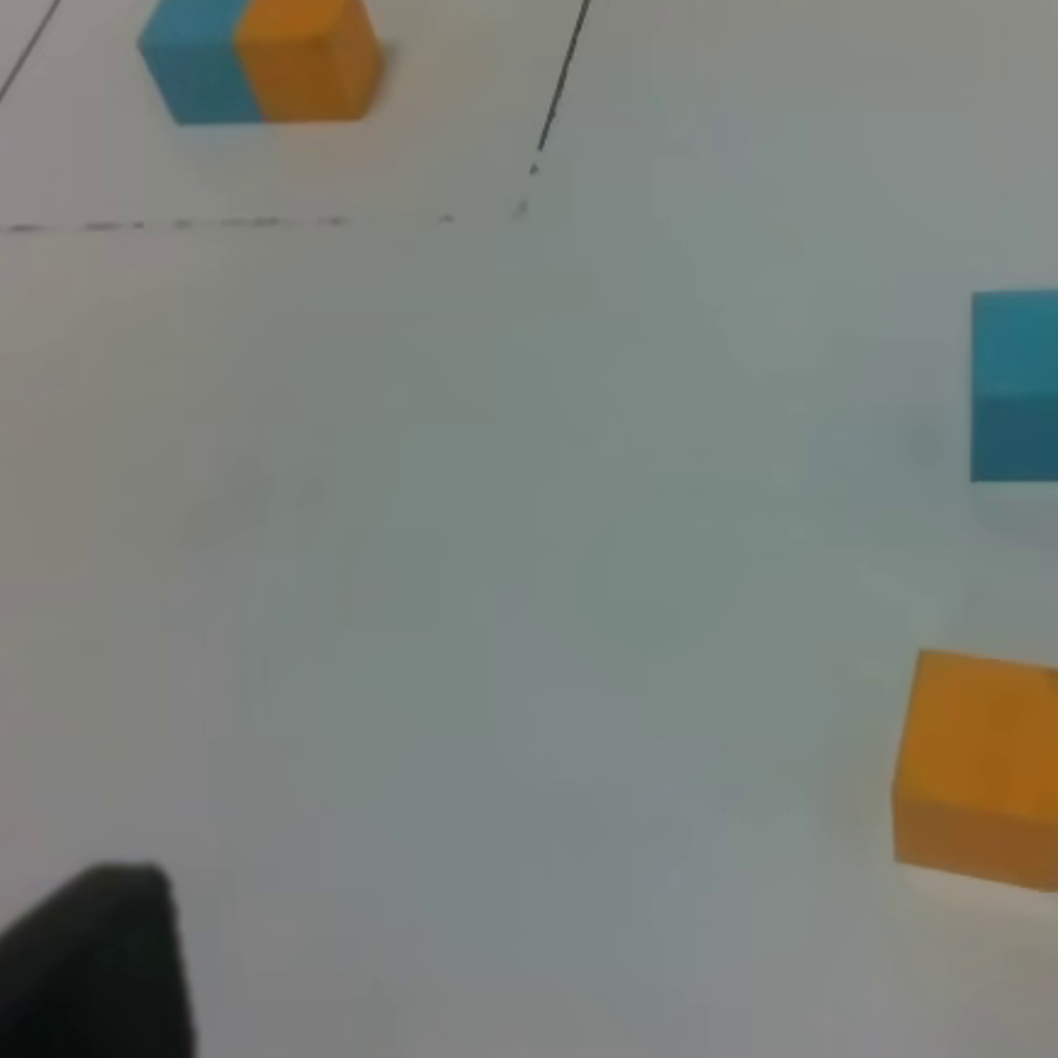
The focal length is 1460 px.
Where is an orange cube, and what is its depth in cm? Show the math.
Pixel: (991, 767)
Edge pixels: (971, 876), (1009, 663)
Span in pixels = sqrt((1009 - 971)**2 + (876 - 663)**2) = 216 px
Actual span ~ 5.4 cm
Distance = focal length * actual span / span in pixels = 1460 * 5.4 / 216 = 36.5 cm
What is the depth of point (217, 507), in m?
0.488
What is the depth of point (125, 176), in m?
0.607
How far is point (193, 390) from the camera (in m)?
0.524
